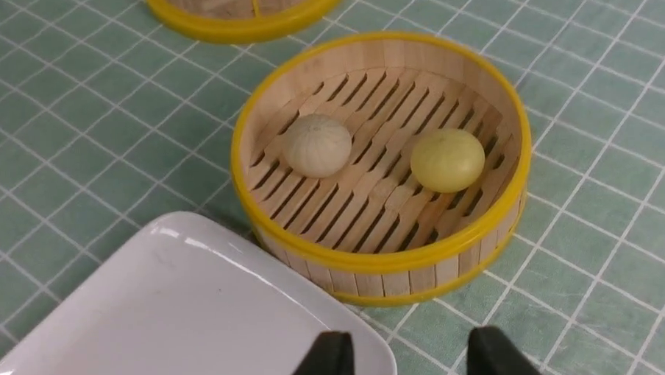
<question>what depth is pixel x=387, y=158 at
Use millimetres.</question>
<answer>Maybe 534 millimetres.</answer>
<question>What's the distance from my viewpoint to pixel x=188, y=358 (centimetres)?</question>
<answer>Pixel x=188, y=358 sits about 47.7 centimetres away.</answer>
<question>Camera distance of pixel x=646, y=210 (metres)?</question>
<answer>Maybe 0.504 metres.</answer>
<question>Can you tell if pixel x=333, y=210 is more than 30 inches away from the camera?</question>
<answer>No.</answer>
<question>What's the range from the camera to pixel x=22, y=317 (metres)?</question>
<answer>Approximately 0.519 metres.</answer>
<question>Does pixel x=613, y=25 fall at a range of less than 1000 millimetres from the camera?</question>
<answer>Yes.</answer>
